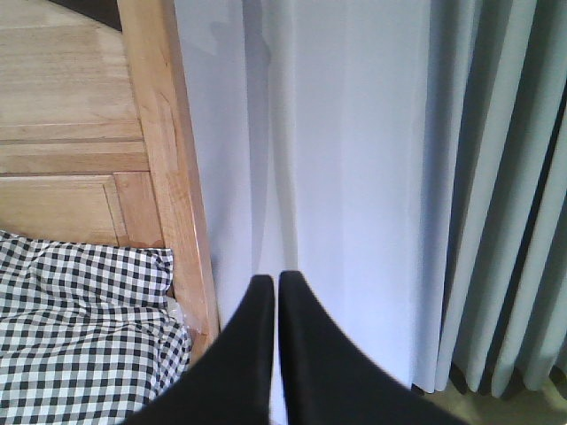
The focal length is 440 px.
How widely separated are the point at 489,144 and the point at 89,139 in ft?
2.34

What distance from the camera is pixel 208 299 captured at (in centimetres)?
83.2

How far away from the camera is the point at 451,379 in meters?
1.21

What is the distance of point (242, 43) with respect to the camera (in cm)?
75.4

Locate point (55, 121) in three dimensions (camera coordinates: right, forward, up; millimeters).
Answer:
(-340, 688, 113)

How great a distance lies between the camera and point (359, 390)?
6.7cm

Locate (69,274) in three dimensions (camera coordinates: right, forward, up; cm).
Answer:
(-34.0, 73.7, -13.3)

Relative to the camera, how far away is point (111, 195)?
2.432 ft

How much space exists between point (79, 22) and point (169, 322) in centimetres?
48.6

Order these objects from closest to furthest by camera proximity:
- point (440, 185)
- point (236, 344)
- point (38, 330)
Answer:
point (236, 344), point (38, 330), point (440, 185)

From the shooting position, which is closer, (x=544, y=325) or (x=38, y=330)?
(x=38, y=330)

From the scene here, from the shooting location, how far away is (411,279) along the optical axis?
2.790 feet

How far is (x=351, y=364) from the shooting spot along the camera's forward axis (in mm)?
76

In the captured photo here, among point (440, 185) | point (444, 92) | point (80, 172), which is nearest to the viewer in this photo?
point (80, 172)

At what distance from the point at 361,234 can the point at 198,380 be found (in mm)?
782

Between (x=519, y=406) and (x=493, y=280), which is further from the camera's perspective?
(x=519, y=406)

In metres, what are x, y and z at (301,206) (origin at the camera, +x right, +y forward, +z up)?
(0.049, 0.776, -0.022)

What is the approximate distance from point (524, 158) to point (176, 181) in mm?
658

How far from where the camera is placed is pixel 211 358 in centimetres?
7.8

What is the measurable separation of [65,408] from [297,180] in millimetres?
469

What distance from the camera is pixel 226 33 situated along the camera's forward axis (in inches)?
29.42

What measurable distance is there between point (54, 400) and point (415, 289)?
633 millimetres

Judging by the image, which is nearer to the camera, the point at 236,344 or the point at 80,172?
the point at 236,344
